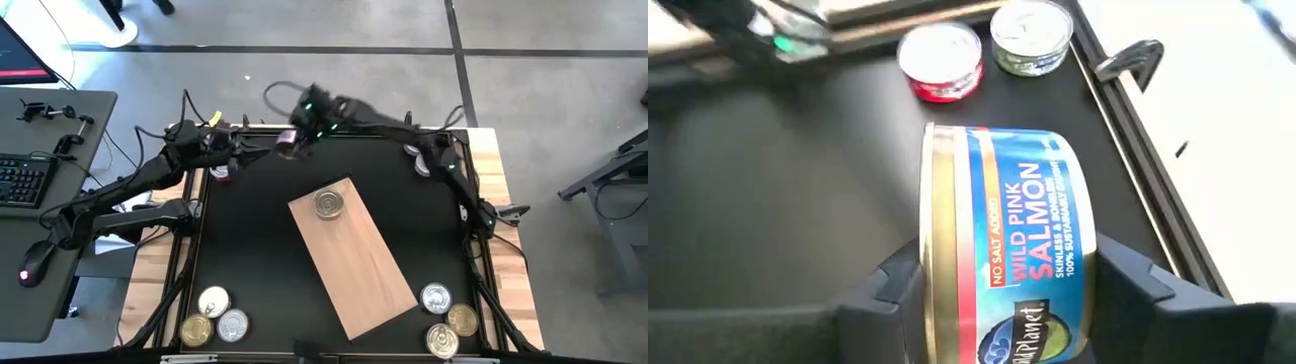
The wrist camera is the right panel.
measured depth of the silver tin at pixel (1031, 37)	34.5 cm
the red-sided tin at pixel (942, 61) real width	8.5 cm
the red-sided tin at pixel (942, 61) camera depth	33.6 cm
